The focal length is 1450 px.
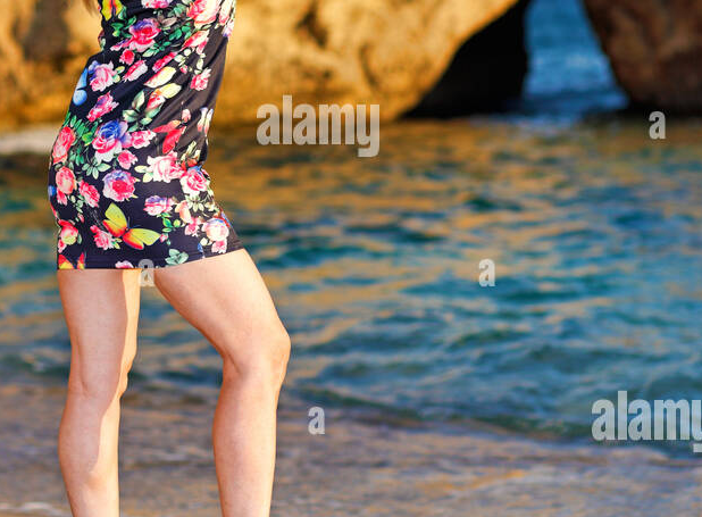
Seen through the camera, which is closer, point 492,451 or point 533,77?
point 492,451

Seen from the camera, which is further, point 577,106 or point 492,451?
point 577,106

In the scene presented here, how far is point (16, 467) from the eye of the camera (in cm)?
551

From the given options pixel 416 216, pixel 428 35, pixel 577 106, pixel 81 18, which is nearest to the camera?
pixel 416 216

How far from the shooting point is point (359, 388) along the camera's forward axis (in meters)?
6.75

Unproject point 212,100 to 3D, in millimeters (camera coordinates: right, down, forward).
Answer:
(-306, -350, 3196)

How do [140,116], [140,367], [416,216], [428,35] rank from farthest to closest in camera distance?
[428,35] > [416,216] > [140,367] > [140,116]

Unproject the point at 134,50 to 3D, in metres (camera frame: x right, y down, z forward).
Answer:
(-0.46, -0.44, 3.03)

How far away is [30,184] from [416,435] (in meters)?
7.69

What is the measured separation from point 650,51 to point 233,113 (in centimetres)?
518

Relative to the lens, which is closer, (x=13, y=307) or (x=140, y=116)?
(x=140, y=116)

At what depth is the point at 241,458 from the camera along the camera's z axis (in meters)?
3.12

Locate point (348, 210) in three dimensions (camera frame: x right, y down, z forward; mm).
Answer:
(-23, -373, 11319)

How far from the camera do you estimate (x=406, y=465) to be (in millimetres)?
5588

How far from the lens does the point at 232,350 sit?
3077 millimetres

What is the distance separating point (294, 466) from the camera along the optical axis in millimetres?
5540

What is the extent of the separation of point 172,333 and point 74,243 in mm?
4690

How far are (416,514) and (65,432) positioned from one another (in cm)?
201

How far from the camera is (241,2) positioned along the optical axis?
590 inches

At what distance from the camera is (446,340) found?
745 centimetres

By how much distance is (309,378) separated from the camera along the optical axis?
6.89 m

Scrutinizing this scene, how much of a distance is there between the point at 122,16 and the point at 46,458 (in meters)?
3.00

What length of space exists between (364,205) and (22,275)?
129 inches
